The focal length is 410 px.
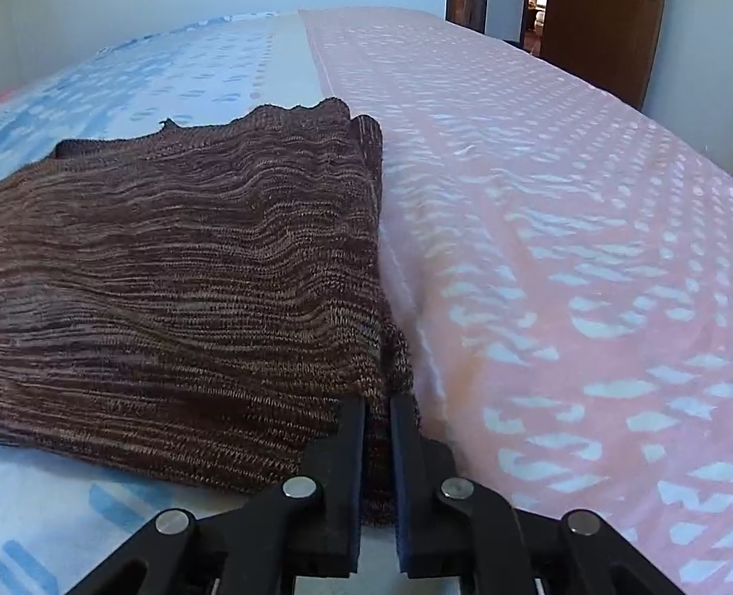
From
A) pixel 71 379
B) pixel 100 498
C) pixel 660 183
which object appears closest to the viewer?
pixel 100 498

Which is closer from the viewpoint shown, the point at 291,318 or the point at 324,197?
the point at 291,318

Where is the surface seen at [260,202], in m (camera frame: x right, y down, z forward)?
(-0.051, -0.046, 0.190)

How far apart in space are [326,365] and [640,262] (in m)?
0.16

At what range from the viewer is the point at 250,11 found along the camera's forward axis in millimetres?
1654

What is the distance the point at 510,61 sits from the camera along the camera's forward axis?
1.583 ft

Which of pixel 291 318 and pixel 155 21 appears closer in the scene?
pixel 291 318

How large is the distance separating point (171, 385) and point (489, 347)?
109mm

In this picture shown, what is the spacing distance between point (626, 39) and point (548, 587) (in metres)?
2.40

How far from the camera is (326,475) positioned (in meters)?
0.08

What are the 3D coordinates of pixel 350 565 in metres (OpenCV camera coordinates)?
(-0.003, 0.048, 0.063)

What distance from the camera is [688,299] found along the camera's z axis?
0.497ft

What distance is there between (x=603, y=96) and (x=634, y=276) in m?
0.38

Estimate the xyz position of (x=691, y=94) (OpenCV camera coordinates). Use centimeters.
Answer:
(152.5, -96.8, 131.1)

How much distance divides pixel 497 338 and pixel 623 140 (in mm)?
279

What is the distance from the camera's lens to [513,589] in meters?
0.05

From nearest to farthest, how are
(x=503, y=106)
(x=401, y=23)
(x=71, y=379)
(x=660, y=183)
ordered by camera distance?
(x=71, y=379) < (x=660, y=183) < (x=503, y=106) < (x=401, y=23)

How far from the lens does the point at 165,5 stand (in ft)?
4.92

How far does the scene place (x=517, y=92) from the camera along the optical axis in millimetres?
362

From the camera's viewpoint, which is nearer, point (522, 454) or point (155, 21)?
point (522, 454)

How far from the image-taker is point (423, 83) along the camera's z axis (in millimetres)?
371

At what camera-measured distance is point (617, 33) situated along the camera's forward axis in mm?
1549

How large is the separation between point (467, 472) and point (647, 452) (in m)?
0.06
